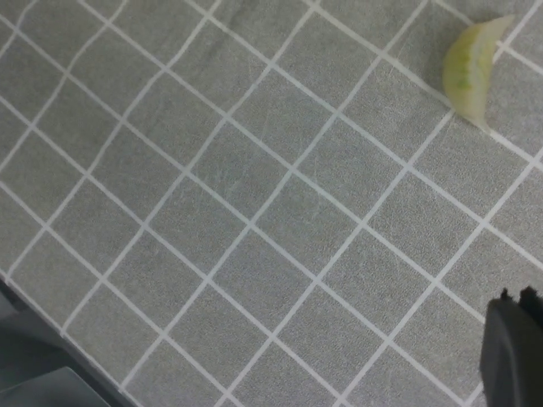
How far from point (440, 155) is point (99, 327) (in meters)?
0.212

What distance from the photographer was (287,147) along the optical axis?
0.928 ft

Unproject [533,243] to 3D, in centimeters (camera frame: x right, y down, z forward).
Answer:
(13.1, 2.0, 24.7)

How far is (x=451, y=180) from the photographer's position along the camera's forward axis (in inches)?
10.20

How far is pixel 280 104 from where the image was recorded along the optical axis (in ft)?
0.944

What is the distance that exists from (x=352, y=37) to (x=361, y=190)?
0.277ft

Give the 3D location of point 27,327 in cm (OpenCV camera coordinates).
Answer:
(-24.6, 12.6, 54.5)

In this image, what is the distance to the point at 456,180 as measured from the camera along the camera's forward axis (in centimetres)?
25.9

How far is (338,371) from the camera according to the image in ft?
0.868

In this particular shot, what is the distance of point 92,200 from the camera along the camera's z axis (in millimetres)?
312

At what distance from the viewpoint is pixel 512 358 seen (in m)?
0.084

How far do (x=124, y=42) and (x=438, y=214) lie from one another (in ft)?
0.679

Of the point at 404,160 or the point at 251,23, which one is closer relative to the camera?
the point at 404,160

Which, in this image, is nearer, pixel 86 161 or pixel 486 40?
pixel 486 40

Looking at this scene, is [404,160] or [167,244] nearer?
[404,160]

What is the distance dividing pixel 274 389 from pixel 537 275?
147mm

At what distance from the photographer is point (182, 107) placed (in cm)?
30.0

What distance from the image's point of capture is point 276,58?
0.290m

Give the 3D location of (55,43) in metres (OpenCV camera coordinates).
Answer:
(-0.130, -0.097, 0.327)

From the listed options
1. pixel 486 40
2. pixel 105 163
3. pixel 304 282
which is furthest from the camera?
pixel 105 163

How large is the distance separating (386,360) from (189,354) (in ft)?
0.353

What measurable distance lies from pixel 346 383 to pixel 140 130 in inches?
7.18

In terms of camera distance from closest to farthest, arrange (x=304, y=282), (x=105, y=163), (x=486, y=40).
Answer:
(x=486, y=40)
(x=304, y=282)
(x=105, y=163)
